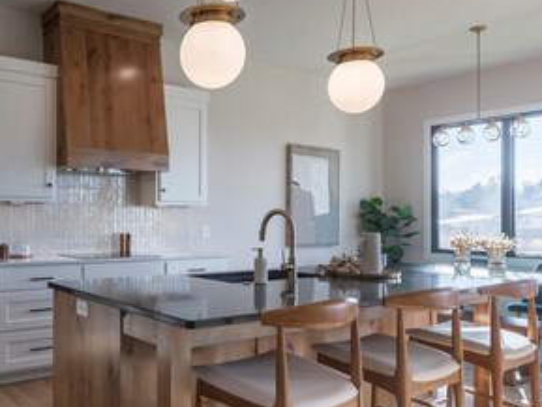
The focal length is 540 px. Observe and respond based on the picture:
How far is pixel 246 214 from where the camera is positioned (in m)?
5.93

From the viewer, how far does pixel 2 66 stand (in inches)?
146

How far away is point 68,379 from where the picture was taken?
7.62 ft

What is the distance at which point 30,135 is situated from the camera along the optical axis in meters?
3.88

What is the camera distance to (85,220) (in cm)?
450

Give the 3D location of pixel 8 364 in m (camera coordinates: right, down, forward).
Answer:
(-1.85, 1.14, 3.47)

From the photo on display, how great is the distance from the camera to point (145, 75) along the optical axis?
456cm

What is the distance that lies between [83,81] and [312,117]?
3226 millimetres

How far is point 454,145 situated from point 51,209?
486 centimetres

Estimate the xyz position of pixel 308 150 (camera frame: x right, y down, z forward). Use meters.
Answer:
(0.38, -0.60, 6.60)

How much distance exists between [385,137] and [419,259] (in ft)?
5.38

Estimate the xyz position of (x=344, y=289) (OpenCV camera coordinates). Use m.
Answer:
(0.30, 0.39, 2.50)

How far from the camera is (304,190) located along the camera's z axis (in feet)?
21.5

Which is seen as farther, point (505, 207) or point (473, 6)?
point (505, 207)

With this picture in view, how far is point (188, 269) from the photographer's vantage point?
15.4 ft

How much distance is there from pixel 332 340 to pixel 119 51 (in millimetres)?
3019

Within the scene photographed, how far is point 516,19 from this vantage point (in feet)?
17.1

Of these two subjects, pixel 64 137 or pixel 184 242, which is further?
pixel 184 242

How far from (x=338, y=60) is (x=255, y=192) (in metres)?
3.19

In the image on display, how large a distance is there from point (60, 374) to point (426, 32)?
4.48m

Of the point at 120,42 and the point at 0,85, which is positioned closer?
the point at 0,85

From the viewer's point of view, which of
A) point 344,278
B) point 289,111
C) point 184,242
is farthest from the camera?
point 289,111

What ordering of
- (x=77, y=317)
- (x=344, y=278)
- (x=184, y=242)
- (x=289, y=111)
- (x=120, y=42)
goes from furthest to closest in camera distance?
(x=289, y=111) > (x=184, y=242) > (x=120, y=42) > (x=344, y=278) > (x=77, y=317)
